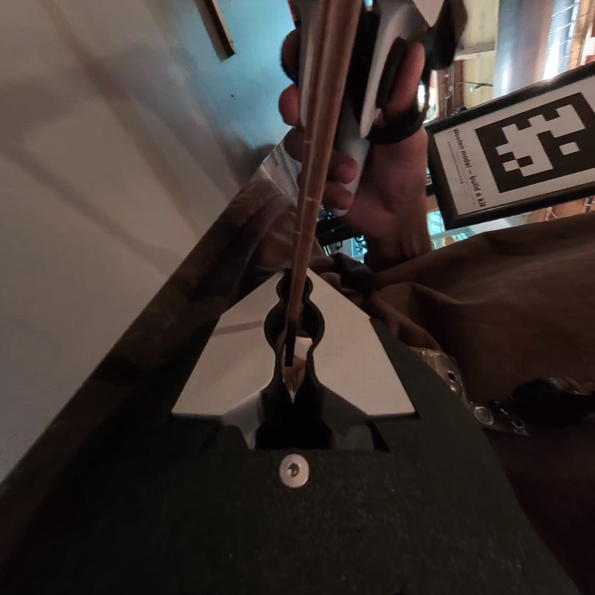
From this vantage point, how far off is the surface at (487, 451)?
2.2 inches

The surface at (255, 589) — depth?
1.4 inches

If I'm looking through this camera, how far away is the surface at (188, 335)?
3.1 inches

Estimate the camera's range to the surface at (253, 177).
5.5 inches

